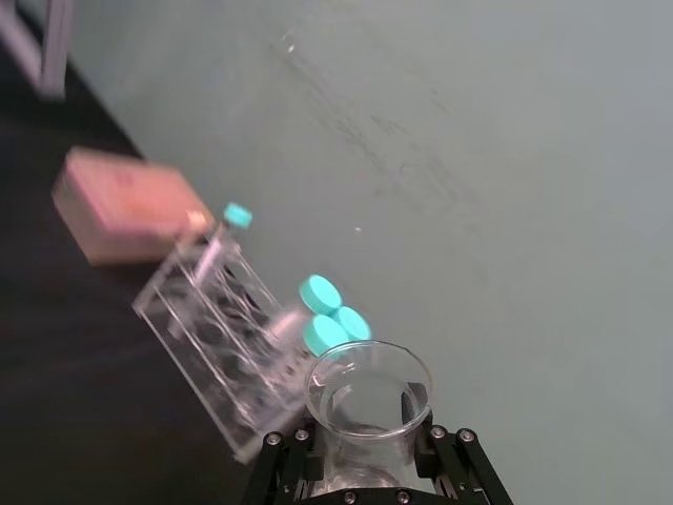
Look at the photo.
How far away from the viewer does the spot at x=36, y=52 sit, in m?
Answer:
About 0.514 meters.
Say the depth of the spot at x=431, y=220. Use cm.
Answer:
About 65.7 centimeters.
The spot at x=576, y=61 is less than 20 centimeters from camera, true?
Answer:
No.
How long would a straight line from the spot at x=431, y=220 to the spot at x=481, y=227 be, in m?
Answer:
About 0.076 meters.
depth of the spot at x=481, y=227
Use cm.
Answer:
About 62.4 centimeters.
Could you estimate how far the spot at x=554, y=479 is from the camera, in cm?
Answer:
About 60.5 centimeters.
